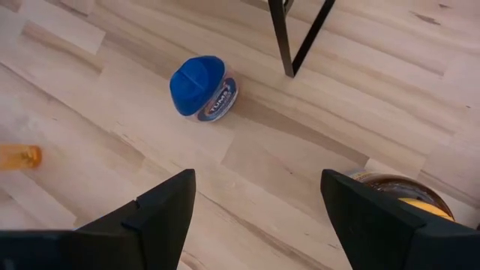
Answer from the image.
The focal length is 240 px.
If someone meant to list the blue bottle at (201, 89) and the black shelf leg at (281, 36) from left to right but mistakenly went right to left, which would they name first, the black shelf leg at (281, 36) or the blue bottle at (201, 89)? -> the black shelf leg
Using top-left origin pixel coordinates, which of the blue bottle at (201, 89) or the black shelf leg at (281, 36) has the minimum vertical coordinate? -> the black shelf leg
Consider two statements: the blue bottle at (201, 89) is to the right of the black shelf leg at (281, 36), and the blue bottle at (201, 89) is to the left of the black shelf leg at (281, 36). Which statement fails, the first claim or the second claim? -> the first claim
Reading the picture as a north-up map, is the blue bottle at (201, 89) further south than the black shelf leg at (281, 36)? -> yes
